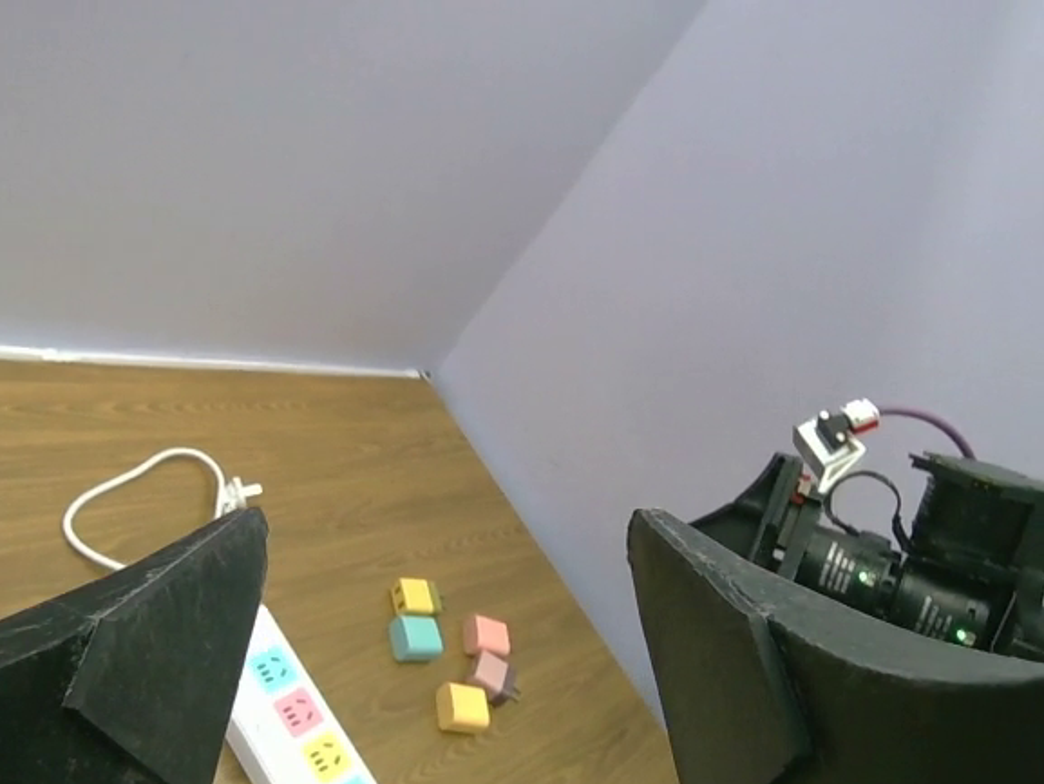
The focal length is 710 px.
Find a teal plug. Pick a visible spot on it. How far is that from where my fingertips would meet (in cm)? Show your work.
Where the fingertips would meet: pixel (447, 522), depth ≈ 14.9 cm
Teal plug: pixel (417, 638), depth ≈ 70.6 cm
Forward = object depth − fingertip depth = 70.6 − 14.9 = 55.7 cm
Right of the fingertips ≈ -5.2 cm
Down from the fingertips ≈ 17.6 cm
Straight-line distance = √(forward² + right² + down²) = √(55.7² + (-5.2)² + 17.6²) = 58.6 cm
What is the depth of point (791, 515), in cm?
44.4
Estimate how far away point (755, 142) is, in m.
0.821
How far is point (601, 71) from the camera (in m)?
0.840
